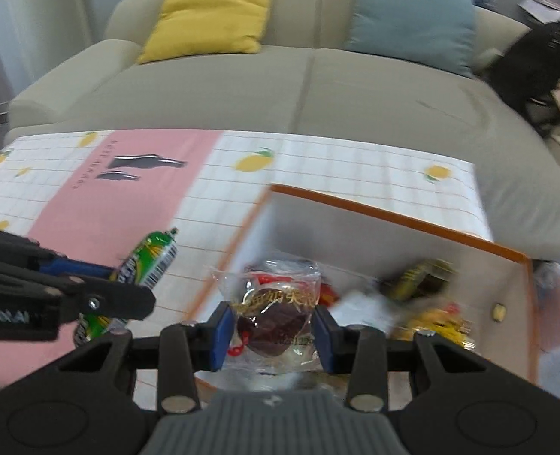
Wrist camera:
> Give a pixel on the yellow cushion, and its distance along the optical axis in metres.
(210, 14), 0.913 m
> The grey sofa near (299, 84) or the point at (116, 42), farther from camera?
point at (116, 42)
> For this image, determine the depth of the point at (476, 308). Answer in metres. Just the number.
0.340
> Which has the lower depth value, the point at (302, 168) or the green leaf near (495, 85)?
green leaf not visible
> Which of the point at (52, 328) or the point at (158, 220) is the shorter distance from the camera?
point at (52, 328)
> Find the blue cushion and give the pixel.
(411, 14)
